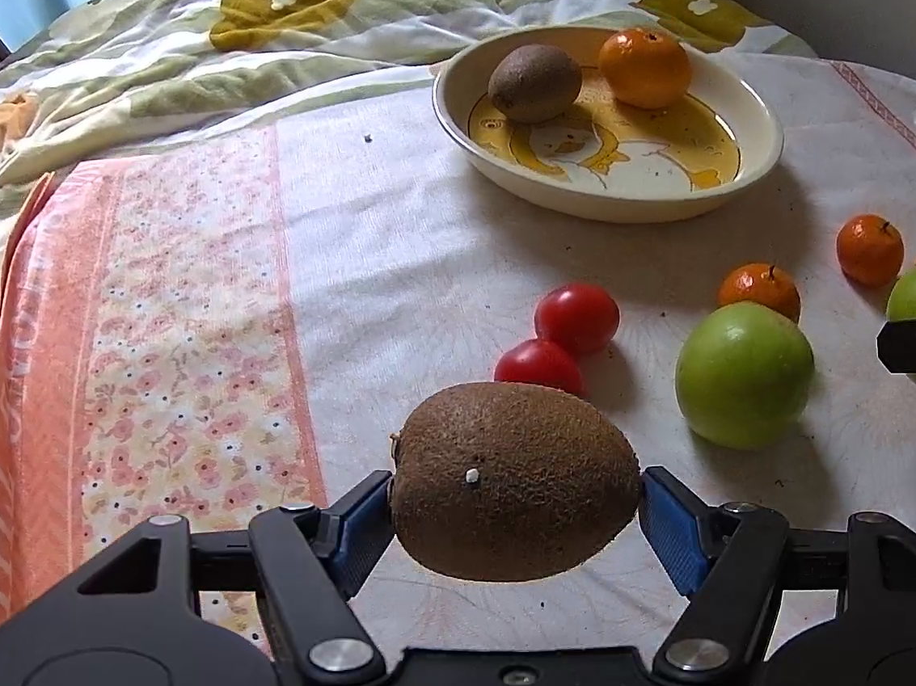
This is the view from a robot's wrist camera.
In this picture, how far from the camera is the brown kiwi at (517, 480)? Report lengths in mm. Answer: It's roughly 121mm from the lens.
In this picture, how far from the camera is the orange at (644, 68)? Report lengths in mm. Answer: It's roughly 323mm from the lens.
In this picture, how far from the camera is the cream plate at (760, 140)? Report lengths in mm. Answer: It's roughly 309mm from the lens.
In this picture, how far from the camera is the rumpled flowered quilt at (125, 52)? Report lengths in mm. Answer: It's roughly 771mm from the lens.
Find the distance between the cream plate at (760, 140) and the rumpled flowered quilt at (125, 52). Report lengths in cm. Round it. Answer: Roughly 100cm in a straight line.
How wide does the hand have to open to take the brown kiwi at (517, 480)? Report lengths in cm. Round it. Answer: 6cm
